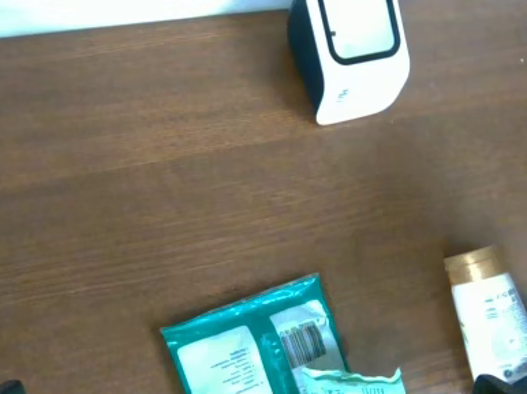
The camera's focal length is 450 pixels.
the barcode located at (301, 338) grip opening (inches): 1.3
